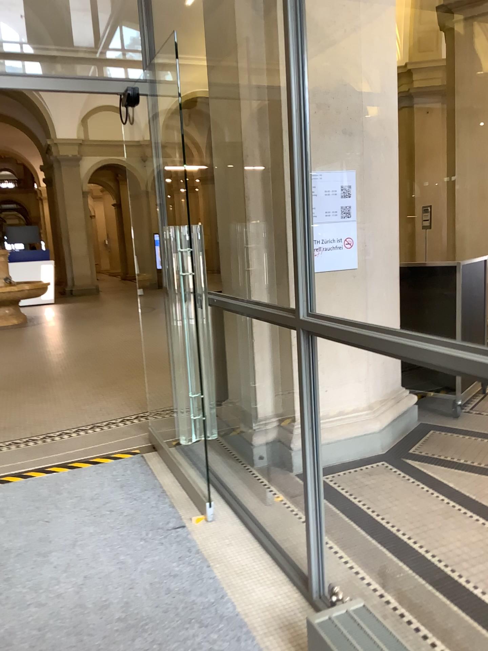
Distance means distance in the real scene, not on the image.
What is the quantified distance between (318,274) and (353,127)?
3.15 feet

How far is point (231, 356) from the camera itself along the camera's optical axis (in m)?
3.78

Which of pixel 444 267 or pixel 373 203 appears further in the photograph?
pixel 444 267

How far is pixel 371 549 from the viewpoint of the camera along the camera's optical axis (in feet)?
8.19

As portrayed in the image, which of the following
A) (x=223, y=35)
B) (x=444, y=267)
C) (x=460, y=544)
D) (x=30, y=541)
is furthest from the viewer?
(x=444, y=267)

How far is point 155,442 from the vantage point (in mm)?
4004

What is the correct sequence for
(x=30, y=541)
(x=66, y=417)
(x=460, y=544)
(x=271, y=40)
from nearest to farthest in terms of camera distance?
(x=460, y=544)
(x=30, y=541)
(x=271, y=40)
(x=66, y=417)

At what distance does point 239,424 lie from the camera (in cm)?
372

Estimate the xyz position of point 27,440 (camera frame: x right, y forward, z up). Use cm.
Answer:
(-166, 413, -89)

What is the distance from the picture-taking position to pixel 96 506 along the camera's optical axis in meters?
3.06

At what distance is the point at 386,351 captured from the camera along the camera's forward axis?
1471 millimetres

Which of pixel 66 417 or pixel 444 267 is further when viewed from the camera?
pixel 66 417

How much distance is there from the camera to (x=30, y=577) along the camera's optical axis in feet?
7.92

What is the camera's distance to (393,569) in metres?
2.34

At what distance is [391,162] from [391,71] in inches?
25.6

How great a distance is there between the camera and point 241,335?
138 inches

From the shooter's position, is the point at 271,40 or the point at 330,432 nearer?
the point at 271,40

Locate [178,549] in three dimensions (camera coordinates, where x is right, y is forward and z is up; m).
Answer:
(-0.32, 2.57, -1.07)

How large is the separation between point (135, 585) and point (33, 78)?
2889mm

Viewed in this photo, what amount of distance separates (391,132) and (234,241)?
1280mm

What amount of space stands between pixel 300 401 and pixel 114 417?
303 cm

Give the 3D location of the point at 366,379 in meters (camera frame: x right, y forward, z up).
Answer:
(0.81, 3.61, -0.37)

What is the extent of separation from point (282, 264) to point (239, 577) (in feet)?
5.78
